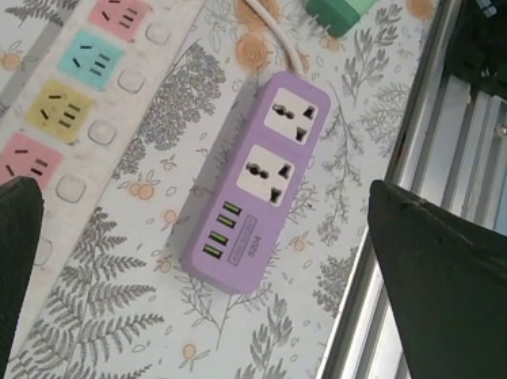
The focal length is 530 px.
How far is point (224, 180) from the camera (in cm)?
35.8
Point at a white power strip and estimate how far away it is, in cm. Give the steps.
Pixel: (102, 54)
Endpoints: (11, 108), (116, 164)
Size in the image = √((116 − 11)² + (164 − 108)²) = 119 px
Actual size ≈ 7.6 cm
Depth = focal length × actual size / size in the image = 530 × 7.6 / 119 = 33.8 cm
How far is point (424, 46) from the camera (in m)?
0.470
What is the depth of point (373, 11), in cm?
46.7
